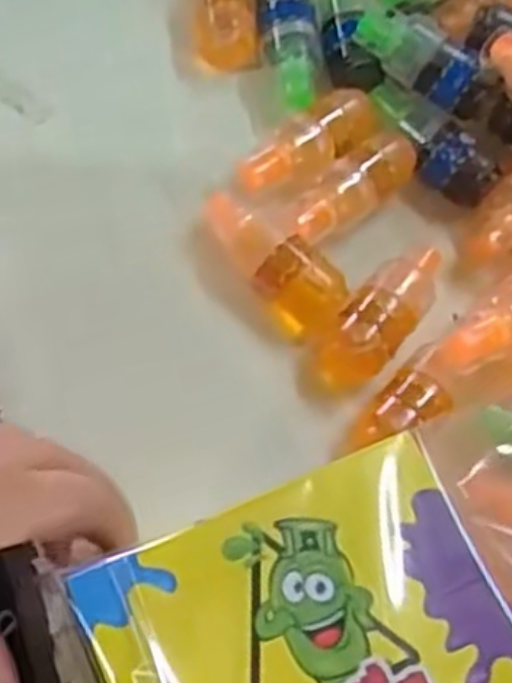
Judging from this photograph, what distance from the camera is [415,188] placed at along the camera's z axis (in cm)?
49.1

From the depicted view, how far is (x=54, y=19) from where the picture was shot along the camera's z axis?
0.50 meters

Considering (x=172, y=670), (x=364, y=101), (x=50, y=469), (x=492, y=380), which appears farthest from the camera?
(x=364, y=101)

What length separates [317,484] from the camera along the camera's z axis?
328 mm

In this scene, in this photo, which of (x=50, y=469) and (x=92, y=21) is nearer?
(x=50, y=469)

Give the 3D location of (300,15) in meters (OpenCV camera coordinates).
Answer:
(0.023, -0.168, 0.495)

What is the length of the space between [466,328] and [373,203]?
0.09 meters

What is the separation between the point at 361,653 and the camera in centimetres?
30.8

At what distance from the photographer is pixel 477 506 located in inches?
15.92

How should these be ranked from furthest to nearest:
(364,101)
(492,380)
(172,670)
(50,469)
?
(364,101), (492,380), (50,469), (172,670)

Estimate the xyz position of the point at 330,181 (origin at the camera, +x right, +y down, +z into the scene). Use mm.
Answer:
(36, -77, 463)

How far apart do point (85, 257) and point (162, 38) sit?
129 mm

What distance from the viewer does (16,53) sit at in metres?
0.49

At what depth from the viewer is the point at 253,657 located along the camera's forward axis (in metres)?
0.30

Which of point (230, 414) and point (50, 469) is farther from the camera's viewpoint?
point (230, 414)

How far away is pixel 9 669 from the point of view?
0.33 meters

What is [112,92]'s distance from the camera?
490mm

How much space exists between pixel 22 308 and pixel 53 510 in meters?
0.14

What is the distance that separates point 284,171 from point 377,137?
5.1 cm

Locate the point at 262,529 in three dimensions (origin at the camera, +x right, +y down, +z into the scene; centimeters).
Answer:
(0.2, 6.2, 32.0)

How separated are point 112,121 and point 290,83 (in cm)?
9.2

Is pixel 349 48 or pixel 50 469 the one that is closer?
pixel 50 469

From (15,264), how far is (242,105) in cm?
14.4
